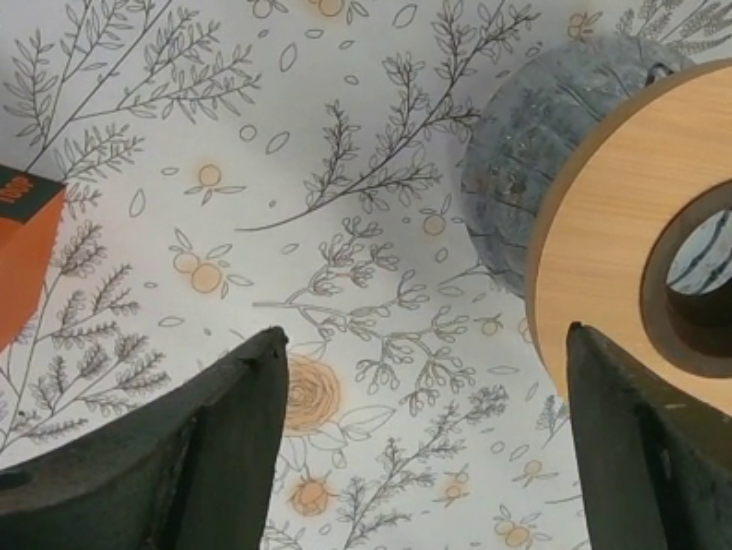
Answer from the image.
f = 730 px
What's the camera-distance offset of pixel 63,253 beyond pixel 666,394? 186 millimeters.
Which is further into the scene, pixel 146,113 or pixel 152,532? Pixel 146,113.
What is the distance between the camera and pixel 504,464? 344 millimeters.
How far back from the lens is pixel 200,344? 308 millimeters.
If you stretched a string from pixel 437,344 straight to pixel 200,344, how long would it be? 100 millimeters.
